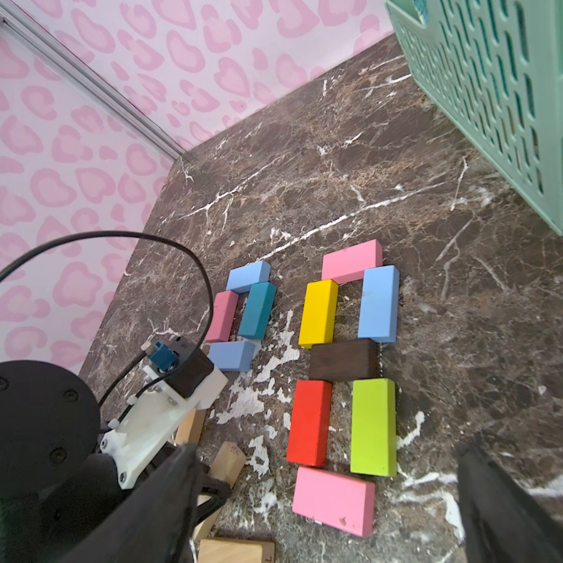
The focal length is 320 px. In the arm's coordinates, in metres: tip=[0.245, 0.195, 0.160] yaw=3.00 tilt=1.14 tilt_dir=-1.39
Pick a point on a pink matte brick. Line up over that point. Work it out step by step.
Pink matte brick: at (334, 499)
Going straight down, the gripper lands at: (463, 485)
Error right in the picture ~ -0.087 m
Error up in the picture ~ -0.007 m
Picture right, in the arm's axes = (cos(yaw), sin(yaw)) = (cos(3.00), sin(3.00)) = (-0.990, 0.141)
Picture up, in the arm's axes = (-sin(yaw), cos(yaw)) = (-0.141, -0.990)
Move = error right * picture right + error up * picture up = -0.087 * (-0.990, 0.141) + (-0.007) * (-0.141, -0.990) = (0.087, -0.005) m
New position = tip + move = (0.245, 0.195) + (0.087, -0.005) = (0.332, 0.190) m
Length of the move = sqrt(0.087**2 + (-0.005)**2) = 0.087 m
Already lined up (within 0.02 m)? 0.087 >= 0.02, so no
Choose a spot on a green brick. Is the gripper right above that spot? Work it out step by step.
Green brick: at (374, 440)
Going straight down, the gripper lands at: (463, 485)
Error right in the picture ~ -0.051 m
Error up in the picture ~ 0.026 m
Picture right, in the arm's axes = (cos(yaw), sin(yaw)) = (cos(3.00), sin(3.00)) = (-0.990, 0.141)
Picture up, in the arm's axes = (-sin(yaw), cos(yaw)) = (-0.141, -0.990)
Move = error right * picture right + error up * picture up = -0.051 * (-0.990, 0.141) + 0.026 * (-0.141, -0.990) = (0.047, -0.033) m
New position = tip + move = (0.245, 0.195) + (0.047, -0.033) = (0.292, 0.162) m
Length of the move = sqrt(0.047**2 + (-0.033)**2) = 0.057 m
Lined up (within 0.02 m)? 0.057 >= 0.02, so no
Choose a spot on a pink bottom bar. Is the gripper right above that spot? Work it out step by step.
Pink bottom bar: at (227, 298)
Going straight down, the gripper lands at: (463, 485)
Error right in the picture ~ -0.239 m
Error up in the picture ~ 0.192 m
Picture right, in the arm's axes = (cos(yaw), sin(yaw)) = (cos(3.00), sin(3.00)) = (-0.990, 0.141)
Picture up, in the arm's axes = (-sin(yaw), cos(yaw)) = (-0.141, -0.990)
Move = error right * picture right + error up * picture up = -0.239 * (-0.990, 0.141) + 0.192 * (-0.141, -0.990) = (0.210, -0.224) m
New position = tip + move = (0.245, 0.195) + (0.210, -0.224) = (0.455, -0.029) m
Length of the move = sqrt(0.210**2 + (-0.224)**2) = 0.307 m
Lined up (within 0.02 m)? 0.307 >= 0.02, so no
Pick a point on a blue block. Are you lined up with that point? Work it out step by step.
Blue block: at (377, 327)
Going straight down, the gripper lands at: (463, 485)
Error right in the picture ~ -0.039 m
Error up in the picture ~ 0.105 m
Picture right, in the arm's axes = (cos(yaw), sin(yaw)) = (cos(3.00), sin(3.00)) = (-0.990, 0.141)
Picture up, in the arm's axes = (-sin(yaw), cos(yaw)) = (-0.141, -0.990)
Move = error right * picture right + error up * picture up = -0.039 * (-0.990, 0.141) + 0.105 * (-0.141, -0.990) = (0.024, -0.109) m
New position = tip + move = (0.245, 0.195) + (0.024, -0.109) = (0.269, 0.086) m
Length of the move = sqrt(0.024**2 + (-0.109)**2) = 0.112 m
Lined up (within 0.02 m)? 0.112 >= 0.02, so no
